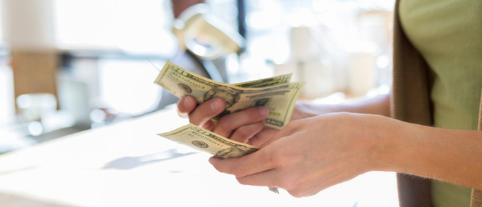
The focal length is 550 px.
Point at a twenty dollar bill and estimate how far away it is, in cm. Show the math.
Pixel: (235, 93)
Edge pixels: (155, 79), (293, 103)
Size in pixels = sqrt((293 - 155)^2 + (103 - 79)^2) = 140 px
True size: about 14.5 cm
Distance = focal length * true size / size in pixels = 550 * 14.5 / 140 = 57.0 cm
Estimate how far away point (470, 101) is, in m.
0.55
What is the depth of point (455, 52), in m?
0.56
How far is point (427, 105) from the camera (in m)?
0.64
